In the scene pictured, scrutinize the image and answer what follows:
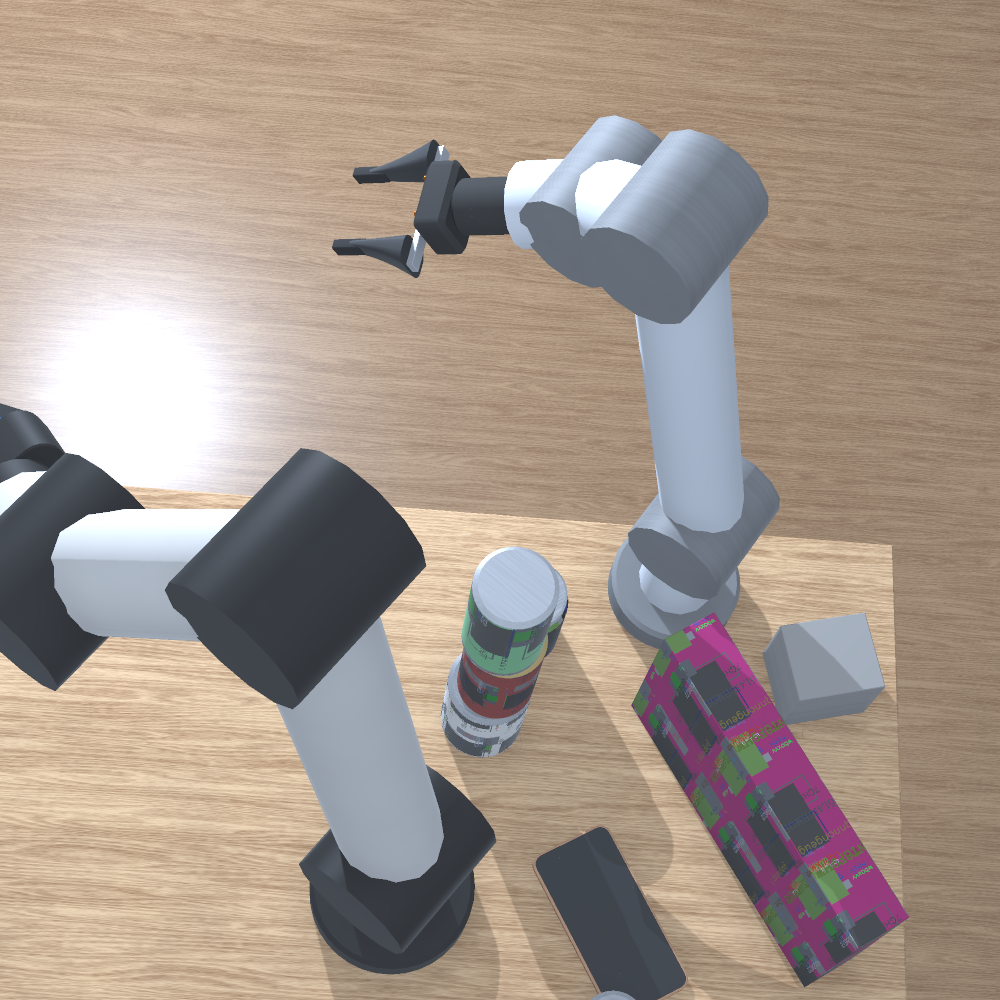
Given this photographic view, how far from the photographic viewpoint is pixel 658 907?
5.853ft

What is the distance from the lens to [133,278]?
2.73 metres

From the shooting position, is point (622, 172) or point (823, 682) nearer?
point (622, 172)

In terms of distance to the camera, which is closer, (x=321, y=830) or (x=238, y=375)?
(x=321, y=830)

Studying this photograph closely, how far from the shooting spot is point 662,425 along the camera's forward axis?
156.9cm

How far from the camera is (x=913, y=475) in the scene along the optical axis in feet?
8.90

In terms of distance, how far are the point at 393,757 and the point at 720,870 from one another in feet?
1.66

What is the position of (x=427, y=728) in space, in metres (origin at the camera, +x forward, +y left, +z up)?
(1.829, 0.066, -0.207)

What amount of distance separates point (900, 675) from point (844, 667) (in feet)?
2.72

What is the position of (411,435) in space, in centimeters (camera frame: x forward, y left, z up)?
(267.2, 11.7, 8.5)

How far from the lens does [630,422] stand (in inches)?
106.59

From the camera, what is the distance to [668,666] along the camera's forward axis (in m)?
1.70

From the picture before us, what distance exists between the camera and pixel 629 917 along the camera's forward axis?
1.77 metres

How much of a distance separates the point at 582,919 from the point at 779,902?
174mm

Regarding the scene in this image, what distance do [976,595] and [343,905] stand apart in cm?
129.6

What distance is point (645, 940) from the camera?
1.76m

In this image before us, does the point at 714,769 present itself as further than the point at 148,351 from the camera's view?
No
